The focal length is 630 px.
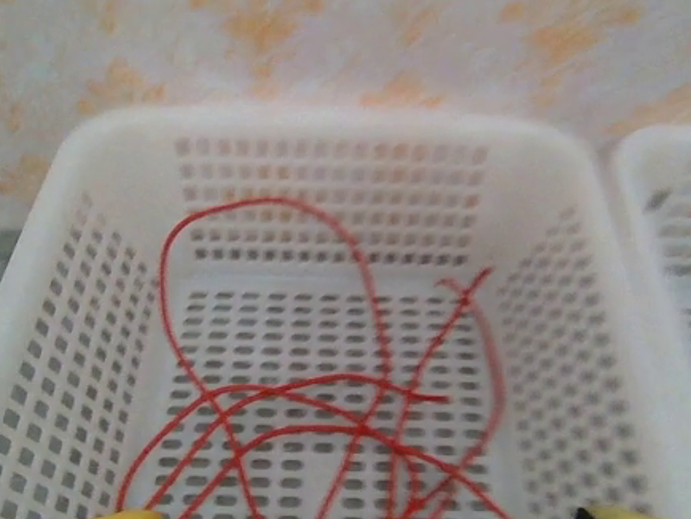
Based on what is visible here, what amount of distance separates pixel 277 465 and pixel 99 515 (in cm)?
8.6

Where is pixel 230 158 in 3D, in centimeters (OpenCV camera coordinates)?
(-6.1, -5.3, 33.9)

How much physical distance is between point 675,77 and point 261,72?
0.21 m

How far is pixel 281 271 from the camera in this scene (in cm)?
38.1

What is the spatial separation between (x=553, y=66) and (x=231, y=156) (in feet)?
0.56

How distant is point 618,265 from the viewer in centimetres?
27.0

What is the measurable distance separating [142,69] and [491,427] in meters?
0.26

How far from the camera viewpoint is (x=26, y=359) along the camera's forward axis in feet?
0.82

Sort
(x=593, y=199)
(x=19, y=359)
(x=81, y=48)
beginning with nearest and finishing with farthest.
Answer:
(x=19, y=359) → (x=593, y=199) → (x=81, y=48)

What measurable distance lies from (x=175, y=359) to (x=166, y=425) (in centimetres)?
4.2

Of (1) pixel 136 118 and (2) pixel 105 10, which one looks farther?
(1) pixel 136 118

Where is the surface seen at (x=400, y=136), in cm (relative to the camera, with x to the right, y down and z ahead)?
(2.8, -6.3, 32.9)

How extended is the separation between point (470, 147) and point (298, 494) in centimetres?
19.7

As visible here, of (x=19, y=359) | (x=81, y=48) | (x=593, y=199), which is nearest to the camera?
(x=19, y=359)

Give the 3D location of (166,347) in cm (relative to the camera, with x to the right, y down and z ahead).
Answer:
(-10.1, 5.0, 35.2)

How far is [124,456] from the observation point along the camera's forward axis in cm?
30.4

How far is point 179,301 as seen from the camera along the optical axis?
0.37 meters

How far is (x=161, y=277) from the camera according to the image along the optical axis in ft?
1.15

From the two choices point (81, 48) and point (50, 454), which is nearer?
point (50, 454)

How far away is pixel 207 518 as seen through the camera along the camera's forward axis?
0.964 feet

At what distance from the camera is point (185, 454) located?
313 mm

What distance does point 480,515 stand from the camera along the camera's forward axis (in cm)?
29.7

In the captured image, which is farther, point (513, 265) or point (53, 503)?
point (513, 265)
